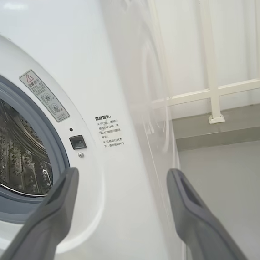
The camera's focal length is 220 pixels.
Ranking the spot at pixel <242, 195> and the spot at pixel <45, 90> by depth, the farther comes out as the spot at pixel <242, 195>.
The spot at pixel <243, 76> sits 105.4 centimeters from the camera.
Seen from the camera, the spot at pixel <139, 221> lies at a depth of 35.7 centimeters.
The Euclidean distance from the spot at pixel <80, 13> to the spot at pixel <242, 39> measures 95.3 centimeters.
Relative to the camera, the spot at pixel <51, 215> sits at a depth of 7.3 centimeters.
